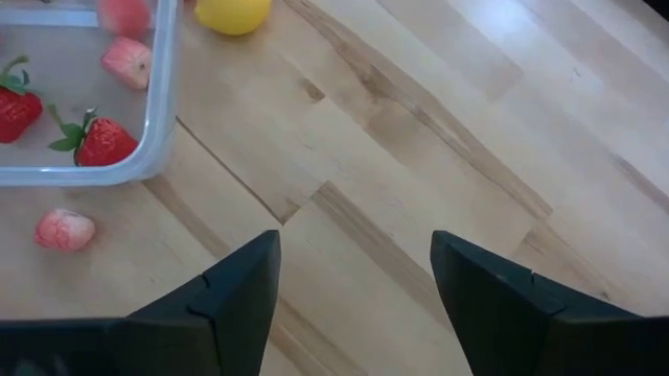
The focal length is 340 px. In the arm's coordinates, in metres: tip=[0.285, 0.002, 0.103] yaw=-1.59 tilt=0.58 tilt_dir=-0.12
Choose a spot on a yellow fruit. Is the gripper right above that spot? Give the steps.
Yellow fruit: at (231, 16)
Spot straight below the gripper: (338, 254)
Gap right in the picture ≈ -0.072 m
Gap up in the picture ≈ 0.153 m
Picture right, in the arm's axes = (cos(yaw), sin(yaw)) = (cos(-1.59), sin(-1.59)) = (-0.019, -1.000)
Picture up, in the arm's axes = (-sin(yaw), cos(yaw)) = (1.000, -0.019)
Move = gap right · picture right + gap up · picture up = -0.072 · (-0.019, -1.000) + 0.153 · (1.000, -0.019) = (0.154, 0.069) m
Target = tip + move = (0.285, 0.002) + (0.154, 0.069) = (0.439, 0.071) m
Length of the move = √(0.154² + 0.069²) = 0.169 m
Lined up (within 0.02 m)? 0.169 ≥ 0.02, so no
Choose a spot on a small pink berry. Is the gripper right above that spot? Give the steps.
Small pink berry: at (66, 230)
Spot straight below the gripper: (338, 254)
Gap right in the picture ≈ -0.153 m
Gap up in the picture ≈ 0.011 m
Picture right, in the arm's axes = (cos(yaw), sin(yaw)) = (cos(-1.59), sin(-1.59)) = (-0.019, -1.000)
Picture up, in the arm's axes = (-sin(yaw), cos(yaw)) = (1.000, -0.019)
Move = gap right · picture right + gap up · picture up = -0.153 · (-0.019, -1.000) + 0.011 · (1.000, -0.019) = (0.014, 0.153) m
Target = tip + move = (0.285, 0.002) + (0.014, 0.153) = (0.299, 0.155) m
Length of the move = √(0.014² + 0.153²) = 0.154 m
Lined up (within 0.02 m)? 0.154 ≥ 0.02, so no
